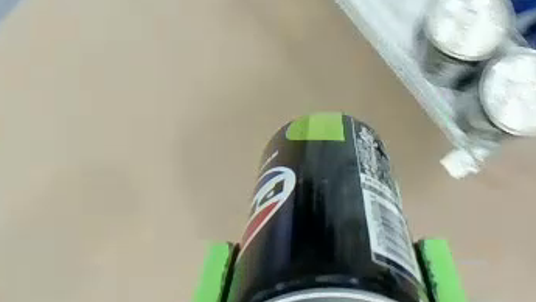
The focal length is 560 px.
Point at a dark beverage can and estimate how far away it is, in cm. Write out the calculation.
Position in the image: (468, 24)
Opposite edges: (431, 1), (488, 59)
Apparent span = √((488 - 431)² + (59 - 1)²) = 81 px
Actual span ≈ 4.8 cm
Depth = focal length × actual span / apparent span = 560 × 4.8 / 81 = 33.2 cm
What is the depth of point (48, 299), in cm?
45.1
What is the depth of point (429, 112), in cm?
43.9
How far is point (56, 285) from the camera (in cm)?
45.2
